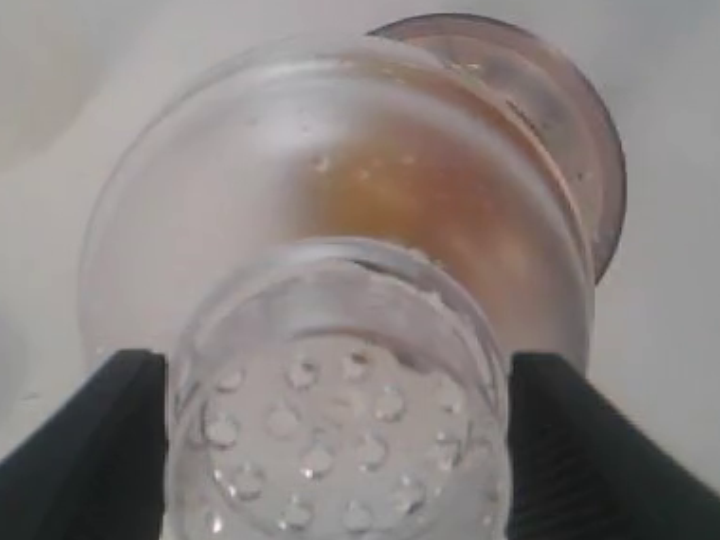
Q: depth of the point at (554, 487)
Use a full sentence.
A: In this image, the depth of the point at (554, 487) is roughly 10.3 cm.
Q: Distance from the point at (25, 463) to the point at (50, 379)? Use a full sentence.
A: The 3D distance between the point at (50, 379) and the point at (25, 463) comes to 30.5 cm.
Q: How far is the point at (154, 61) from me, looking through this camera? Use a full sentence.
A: The point at (154, 61) sits 37.4 cm from the camera.
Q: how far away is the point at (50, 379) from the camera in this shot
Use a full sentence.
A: The point at (50, 379) sits 37.8 cm from the camera.
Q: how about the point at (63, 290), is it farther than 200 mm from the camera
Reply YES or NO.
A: YES
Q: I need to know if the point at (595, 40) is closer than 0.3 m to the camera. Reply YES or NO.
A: NO
